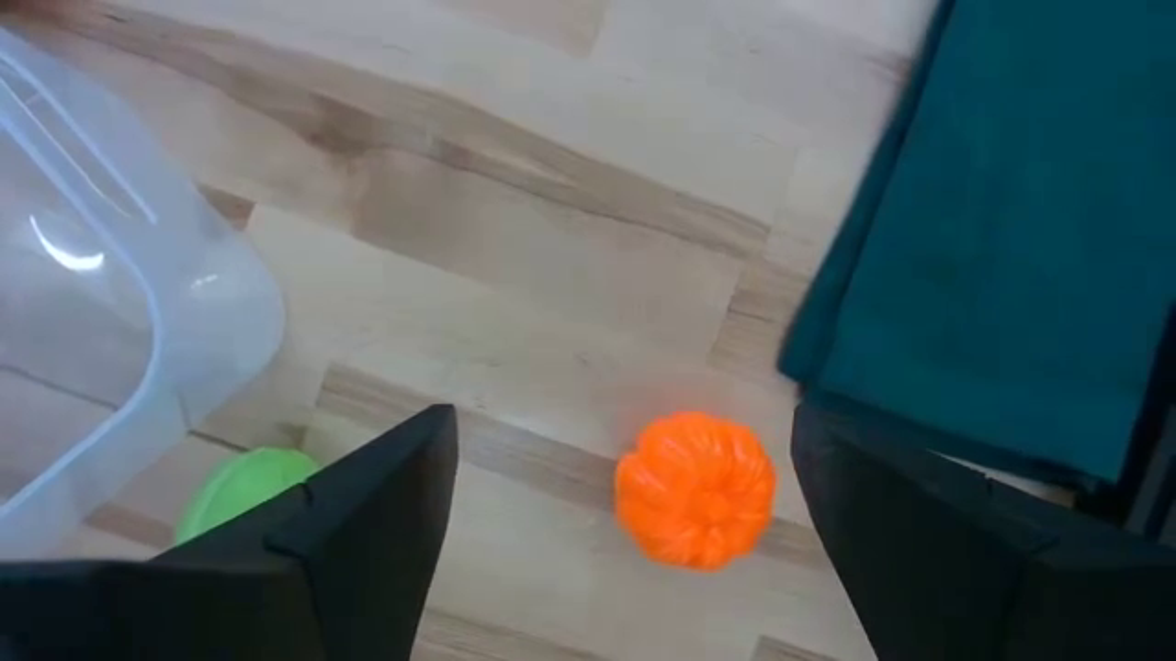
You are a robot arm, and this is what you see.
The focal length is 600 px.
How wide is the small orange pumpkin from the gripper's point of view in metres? 0.048 m
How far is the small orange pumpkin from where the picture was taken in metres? 0.185 m
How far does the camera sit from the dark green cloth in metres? 0.212 m
